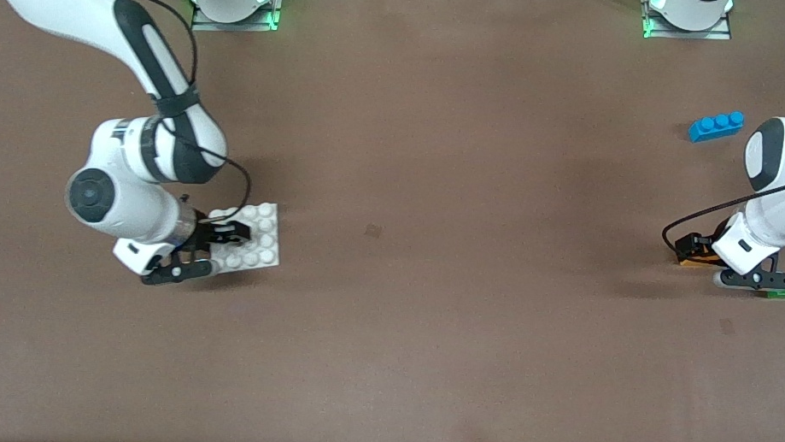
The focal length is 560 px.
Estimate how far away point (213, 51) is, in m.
1.248
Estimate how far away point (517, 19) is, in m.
1.262
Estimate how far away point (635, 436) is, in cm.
98.6
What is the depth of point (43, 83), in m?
1.221
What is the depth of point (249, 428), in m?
0.991
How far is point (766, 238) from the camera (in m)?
0.815
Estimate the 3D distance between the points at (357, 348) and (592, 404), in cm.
44.0
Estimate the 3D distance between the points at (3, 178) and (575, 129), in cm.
119.1
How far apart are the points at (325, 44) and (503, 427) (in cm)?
89.0
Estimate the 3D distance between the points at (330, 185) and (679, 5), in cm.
85.2
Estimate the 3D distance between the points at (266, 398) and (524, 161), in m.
0.676
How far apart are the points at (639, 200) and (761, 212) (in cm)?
33.3
